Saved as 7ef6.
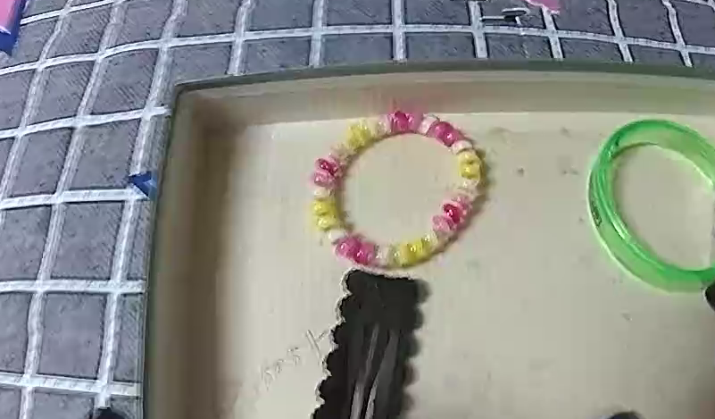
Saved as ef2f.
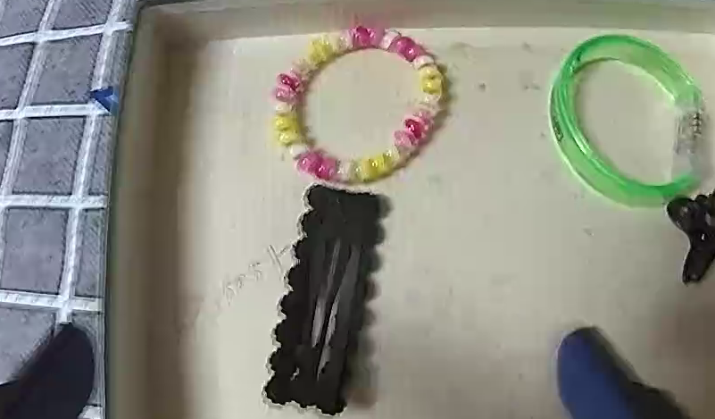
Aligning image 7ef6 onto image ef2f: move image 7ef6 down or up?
up
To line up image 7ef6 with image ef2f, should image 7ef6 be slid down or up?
up
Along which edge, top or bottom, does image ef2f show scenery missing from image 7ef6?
bottom
